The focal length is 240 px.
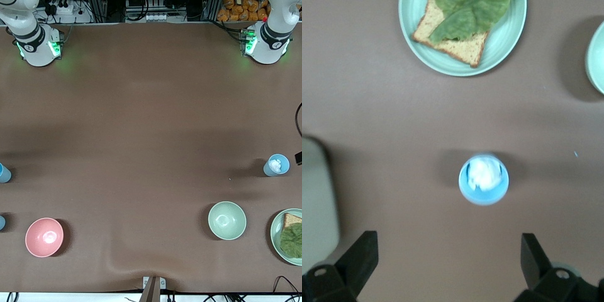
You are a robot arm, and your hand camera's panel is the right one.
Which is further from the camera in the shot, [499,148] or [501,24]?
[499,148]

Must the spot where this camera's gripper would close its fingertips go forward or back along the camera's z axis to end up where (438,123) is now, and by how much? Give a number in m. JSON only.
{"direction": "forward", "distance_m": 0.282}

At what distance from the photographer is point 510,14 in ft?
1.248

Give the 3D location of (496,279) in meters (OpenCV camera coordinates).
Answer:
(0.091, 0.270, 0.504)

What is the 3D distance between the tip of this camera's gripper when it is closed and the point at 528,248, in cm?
5.7

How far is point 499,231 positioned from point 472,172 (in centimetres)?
15.4

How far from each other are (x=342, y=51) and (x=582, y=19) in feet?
1.336

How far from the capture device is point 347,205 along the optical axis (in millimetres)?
505

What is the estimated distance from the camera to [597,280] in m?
0.478

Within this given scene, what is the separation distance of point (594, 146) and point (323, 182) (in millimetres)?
498

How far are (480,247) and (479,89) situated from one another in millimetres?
312

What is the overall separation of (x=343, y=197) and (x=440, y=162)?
0.216 meters

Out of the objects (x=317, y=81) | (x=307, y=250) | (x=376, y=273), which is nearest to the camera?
(x=307, y=250)

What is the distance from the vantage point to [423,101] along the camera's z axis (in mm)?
440

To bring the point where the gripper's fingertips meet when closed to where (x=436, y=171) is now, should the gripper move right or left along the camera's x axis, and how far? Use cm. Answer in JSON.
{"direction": "left", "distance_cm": 2.9}

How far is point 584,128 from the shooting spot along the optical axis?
416 mm

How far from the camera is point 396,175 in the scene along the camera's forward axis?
0.478 metres

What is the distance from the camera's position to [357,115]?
18.12 inches

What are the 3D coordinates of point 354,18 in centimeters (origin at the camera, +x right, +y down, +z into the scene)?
(-16.7, -22.5, 42.2)

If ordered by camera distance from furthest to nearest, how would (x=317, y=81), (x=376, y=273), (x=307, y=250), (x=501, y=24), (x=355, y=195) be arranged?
1. (x=376, y=273)
2. (x=355, y=195)
3. (x=317, y=81)
4. (x=307, y=250)
5. (x=501, y=24)

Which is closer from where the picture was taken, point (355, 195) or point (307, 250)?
point (307, 250)

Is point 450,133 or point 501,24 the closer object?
point 501,24

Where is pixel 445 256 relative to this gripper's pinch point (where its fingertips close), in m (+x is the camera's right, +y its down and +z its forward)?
(-0.013, 0.157, 0.342)

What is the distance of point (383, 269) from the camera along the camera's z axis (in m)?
0.531

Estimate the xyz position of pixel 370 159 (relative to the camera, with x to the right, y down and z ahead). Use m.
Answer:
(-0.159, 0.016, 0.476)

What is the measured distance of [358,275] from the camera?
0.412ft

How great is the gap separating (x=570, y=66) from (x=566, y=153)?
15.0 cm
